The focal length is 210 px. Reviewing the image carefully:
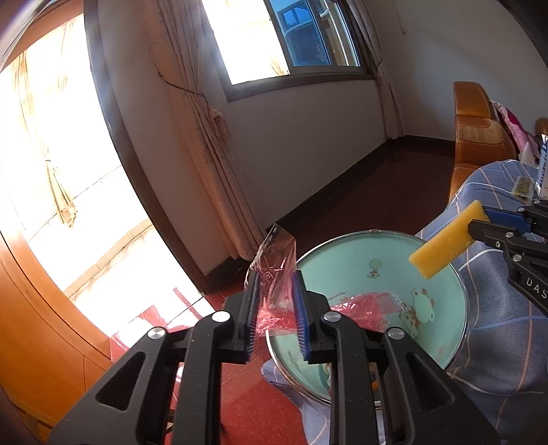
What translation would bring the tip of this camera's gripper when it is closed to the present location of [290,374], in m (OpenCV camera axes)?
(0.015, 0.094, 0.017)

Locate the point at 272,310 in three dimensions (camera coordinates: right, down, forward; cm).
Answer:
(-0.1, 5.1, 11.8)

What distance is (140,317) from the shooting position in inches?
42.21

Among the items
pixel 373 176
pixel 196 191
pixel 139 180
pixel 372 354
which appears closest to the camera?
pixel 372 354

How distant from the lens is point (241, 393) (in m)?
0.598

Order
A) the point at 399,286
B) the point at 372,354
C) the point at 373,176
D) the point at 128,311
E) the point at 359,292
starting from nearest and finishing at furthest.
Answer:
the point at 372,354 < the point at 399,286 < the point at 359,292 < the point at 128,311 < the point at 373,176

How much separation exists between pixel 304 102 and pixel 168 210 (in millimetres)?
1062

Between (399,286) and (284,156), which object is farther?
(284,156)

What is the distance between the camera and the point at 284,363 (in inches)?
6.37

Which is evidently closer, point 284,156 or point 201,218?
point 201,218

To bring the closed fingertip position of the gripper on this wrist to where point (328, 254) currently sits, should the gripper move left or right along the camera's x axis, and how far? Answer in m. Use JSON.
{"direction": "right", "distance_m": 0.073}

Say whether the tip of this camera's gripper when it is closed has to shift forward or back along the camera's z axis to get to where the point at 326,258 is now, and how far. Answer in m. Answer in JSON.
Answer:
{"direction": "forward", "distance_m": 0.146}

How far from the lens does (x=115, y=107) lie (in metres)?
0.567

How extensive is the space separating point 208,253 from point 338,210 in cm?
93.0

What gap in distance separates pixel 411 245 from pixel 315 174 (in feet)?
4.216

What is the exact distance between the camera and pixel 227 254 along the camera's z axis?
1.105 meters

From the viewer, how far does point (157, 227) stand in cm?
84.5

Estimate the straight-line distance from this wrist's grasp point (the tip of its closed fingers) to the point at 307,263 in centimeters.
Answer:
14.2

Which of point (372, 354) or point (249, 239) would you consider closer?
point (372, 354)

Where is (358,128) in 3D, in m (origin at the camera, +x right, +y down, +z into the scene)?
(0.770, -0.879, 1.683)

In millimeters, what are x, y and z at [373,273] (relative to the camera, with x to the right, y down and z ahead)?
(152, 75, 292)

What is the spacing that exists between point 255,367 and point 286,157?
1.118m

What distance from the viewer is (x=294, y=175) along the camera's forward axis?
1.319 meters

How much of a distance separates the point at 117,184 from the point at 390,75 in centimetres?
331.2

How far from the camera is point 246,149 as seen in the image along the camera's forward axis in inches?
41.21

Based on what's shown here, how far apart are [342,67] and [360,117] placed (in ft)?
1.680

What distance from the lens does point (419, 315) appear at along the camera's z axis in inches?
9.49
